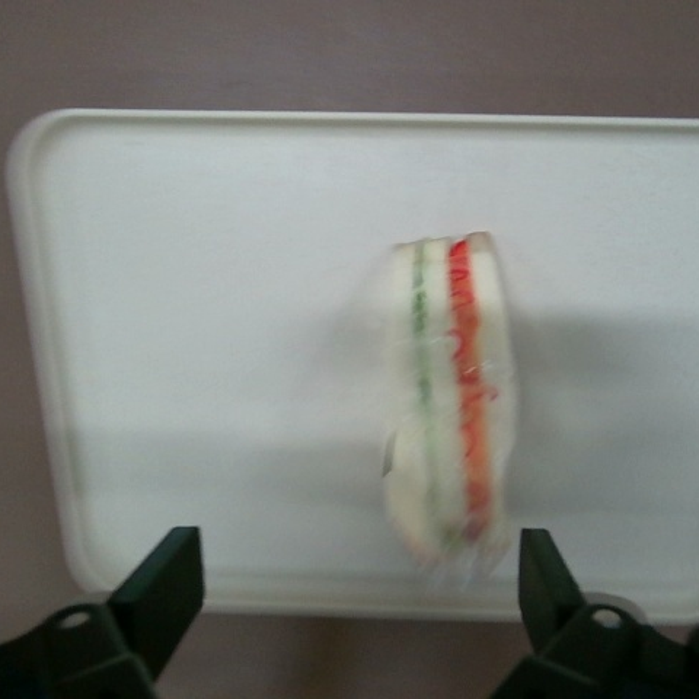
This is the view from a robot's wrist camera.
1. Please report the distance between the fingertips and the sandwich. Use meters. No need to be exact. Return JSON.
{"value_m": 0.11}
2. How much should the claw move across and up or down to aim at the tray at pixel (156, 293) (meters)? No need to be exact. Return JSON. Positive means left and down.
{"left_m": 0.11, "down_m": -0.06}
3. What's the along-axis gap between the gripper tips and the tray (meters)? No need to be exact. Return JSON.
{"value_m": 0.14}
